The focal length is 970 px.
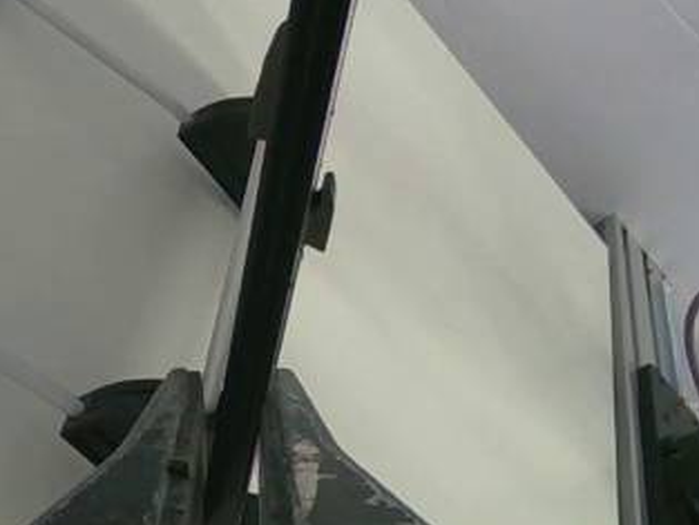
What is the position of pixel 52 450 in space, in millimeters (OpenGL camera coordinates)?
(-79, -49, -247)

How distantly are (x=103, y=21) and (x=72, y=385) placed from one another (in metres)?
0.172

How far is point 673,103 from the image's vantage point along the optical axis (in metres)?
0.791

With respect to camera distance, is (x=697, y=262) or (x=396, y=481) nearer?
(x=396, y=481)

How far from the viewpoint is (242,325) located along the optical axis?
113 mm

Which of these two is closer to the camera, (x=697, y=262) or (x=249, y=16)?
(x=249, y=16)

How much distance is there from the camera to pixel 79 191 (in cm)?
30.9

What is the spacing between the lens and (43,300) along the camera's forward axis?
0.271m

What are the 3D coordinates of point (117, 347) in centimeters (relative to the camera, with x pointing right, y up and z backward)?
(-7.1, -2.6, -28.6)

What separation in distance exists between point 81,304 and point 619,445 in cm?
38.7

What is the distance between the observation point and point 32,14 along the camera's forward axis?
34.0 cm

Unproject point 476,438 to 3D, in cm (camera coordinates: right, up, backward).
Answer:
(5.5, -7.9, -44.1)

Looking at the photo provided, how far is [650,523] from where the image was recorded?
0.526m

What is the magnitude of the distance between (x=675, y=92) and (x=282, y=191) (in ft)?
2.438

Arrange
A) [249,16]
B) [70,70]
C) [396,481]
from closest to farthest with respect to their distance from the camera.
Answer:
1. [70,70]
2. [396,481]
3. [249,16]

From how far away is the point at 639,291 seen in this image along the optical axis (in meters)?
0.769

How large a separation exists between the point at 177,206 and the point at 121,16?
9.4 centimetres

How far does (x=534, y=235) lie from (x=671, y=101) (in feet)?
0.706

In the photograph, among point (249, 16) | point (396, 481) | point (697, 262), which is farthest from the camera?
point (697, 262)

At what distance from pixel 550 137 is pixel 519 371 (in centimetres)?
34.9

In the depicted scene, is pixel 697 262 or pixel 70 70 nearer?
pixel 70 70

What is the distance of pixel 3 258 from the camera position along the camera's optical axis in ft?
0.878

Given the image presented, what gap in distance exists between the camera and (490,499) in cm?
42.2
